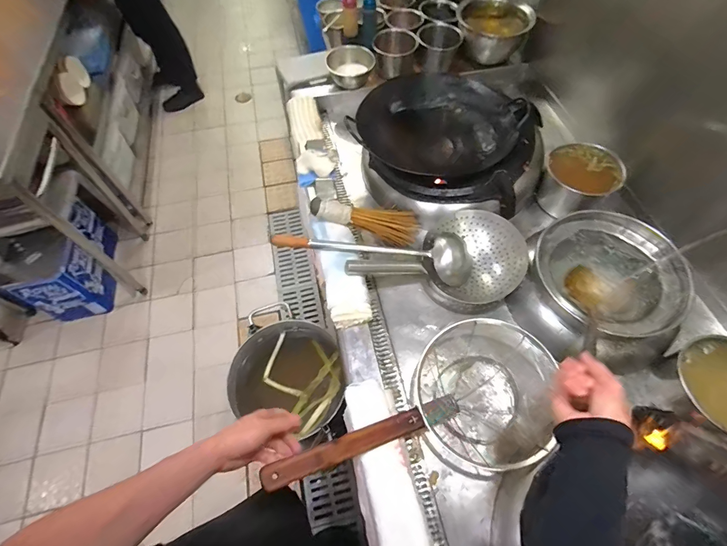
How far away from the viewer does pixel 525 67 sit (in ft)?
4.390

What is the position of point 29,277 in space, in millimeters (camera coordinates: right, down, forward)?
(-1381, 20, 1512)

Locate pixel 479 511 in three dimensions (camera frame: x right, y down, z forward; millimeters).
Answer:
(229, 469, 710)

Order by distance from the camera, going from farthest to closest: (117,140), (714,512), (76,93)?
(117,140), (76,93), (714,512)

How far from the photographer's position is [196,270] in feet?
5.930

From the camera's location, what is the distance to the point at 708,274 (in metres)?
0.907

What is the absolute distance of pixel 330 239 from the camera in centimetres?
89.1

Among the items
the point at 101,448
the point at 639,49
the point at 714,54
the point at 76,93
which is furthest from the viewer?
the point at 76,93

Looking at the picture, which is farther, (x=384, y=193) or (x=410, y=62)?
(x=410, y=62)

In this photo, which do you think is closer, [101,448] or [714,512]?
[714,512]

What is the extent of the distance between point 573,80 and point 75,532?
177.5cm

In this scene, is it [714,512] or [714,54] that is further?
[714,54]

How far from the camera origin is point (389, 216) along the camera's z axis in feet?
3.203

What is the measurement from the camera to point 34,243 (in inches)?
58.13

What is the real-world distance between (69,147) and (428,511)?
1841mm

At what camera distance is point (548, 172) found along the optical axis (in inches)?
40.03

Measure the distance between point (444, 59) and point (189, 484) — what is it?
56.10 inches

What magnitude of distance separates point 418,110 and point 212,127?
1.768m

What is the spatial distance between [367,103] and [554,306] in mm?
757

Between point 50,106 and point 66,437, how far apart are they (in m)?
1.283

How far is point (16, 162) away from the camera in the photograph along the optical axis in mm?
1315

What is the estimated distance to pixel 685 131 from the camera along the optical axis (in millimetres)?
1126

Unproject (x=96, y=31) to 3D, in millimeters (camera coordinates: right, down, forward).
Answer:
(-1260, -1142, 1721)
